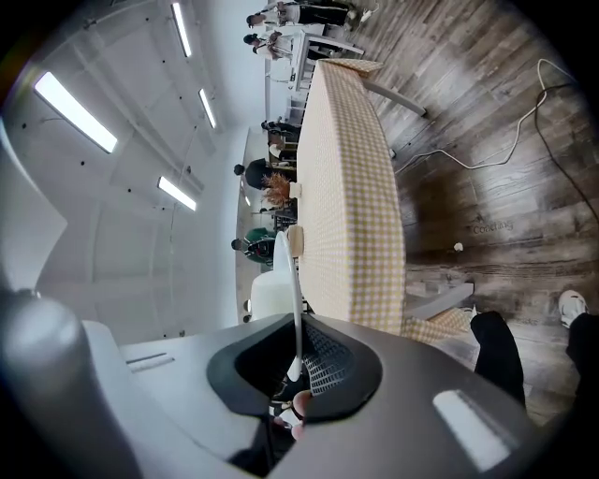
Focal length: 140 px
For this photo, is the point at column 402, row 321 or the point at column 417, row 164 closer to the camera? The point at column 402, row 321
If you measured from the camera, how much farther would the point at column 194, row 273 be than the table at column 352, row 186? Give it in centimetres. 308 centimetres
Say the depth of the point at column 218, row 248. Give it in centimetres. 368 centimetres
